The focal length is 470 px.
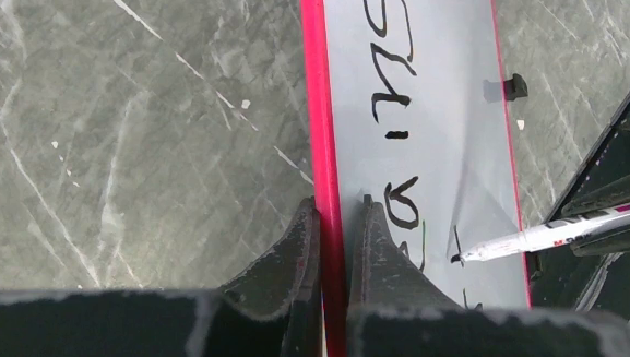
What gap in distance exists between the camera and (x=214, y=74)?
355mm

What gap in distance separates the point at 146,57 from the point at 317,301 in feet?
1.03

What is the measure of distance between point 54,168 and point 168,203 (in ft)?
0.24

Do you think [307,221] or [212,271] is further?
[212,271]

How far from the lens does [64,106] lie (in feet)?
1.09

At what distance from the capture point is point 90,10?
34.1 cm

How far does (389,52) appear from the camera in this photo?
0.588ft

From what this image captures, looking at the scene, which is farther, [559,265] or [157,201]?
[559,265]

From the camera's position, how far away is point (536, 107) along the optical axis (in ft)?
1.36

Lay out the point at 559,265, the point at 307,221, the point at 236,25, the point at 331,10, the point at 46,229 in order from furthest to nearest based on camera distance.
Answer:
the point at 559,265 > the point at 236,25 > the point at 46,229 > the point at 331,10 > the point at 307,221

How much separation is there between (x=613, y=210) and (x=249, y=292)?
0.16 meters

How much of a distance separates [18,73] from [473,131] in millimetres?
297

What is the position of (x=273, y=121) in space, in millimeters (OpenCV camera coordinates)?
(-30, -43, 361)

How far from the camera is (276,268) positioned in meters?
0.09

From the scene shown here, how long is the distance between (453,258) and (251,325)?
0.19m

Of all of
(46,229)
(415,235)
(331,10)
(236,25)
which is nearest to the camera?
(331,10)

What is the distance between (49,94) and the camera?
331 mm

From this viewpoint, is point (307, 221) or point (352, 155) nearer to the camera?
point (307, 221)

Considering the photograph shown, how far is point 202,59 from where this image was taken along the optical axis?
1.164ft

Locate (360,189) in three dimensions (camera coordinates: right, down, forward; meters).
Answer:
(0.015, 0.003, 0.149)

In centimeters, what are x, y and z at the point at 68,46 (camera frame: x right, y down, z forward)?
(-16.7, -9.1, 33.6)

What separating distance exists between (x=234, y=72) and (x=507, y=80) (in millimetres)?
241

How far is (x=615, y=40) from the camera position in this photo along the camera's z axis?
445 millimetres
